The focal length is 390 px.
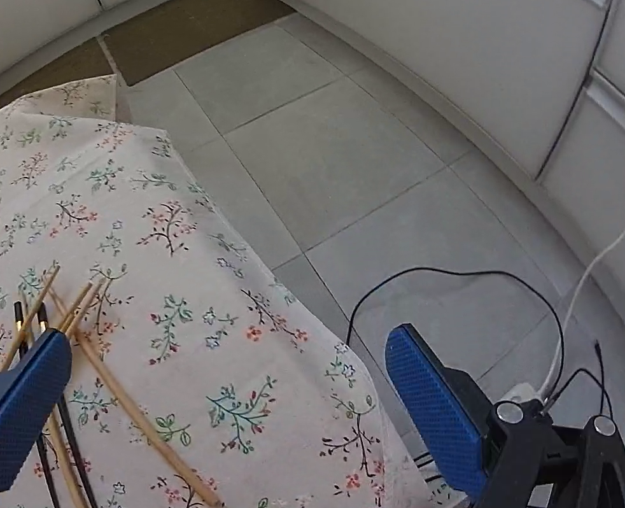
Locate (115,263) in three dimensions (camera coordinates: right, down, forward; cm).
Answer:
(-16.1, 0.9, 29.4)

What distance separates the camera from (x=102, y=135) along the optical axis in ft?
1.21

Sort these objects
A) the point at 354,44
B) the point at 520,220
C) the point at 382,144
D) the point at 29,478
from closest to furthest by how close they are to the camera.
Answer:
the point at 29,478 → the point at 520,220 → the point at 382,144 → the point at 354,44

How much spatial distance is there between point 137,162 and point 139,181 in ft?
0.09

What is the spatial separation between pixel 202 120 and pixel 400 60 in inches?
16.10

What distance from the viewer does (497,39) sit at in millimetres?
426

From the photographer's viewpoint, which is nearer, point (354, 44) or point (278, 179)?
point (278, 179)

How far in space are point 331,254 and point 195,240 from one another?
0.31m

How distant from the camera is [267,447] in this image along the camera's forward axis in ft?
0.75

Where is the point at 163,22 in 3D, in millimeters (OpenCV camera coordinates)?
(-413, -687, 953)

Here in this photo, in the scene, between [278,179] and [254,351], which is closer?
[254,351]

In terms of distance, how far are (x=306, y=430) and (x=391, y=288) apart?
349mm

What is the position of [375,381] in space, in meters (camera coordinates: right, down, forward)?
(0.089, 0.167, 0.500)

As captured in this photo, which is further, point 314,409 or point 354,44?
point 354,44

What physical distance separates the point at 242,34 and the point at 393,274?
28.39 inches

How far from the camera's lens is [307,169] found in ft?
2.17

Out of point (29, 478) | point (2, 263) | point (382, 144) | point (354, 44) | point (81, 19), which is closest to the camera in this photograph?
point (29, 478)

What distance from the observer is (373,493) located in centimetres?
21.1

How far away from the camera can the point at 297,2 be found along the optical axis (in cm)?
85.7

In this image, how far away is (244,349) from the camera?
25.8cm

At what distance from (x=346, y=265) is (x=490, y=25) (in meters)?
0.40

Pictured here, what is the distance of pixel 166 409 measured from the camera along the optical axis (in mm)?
240

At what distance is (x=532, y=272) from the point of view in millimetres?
549
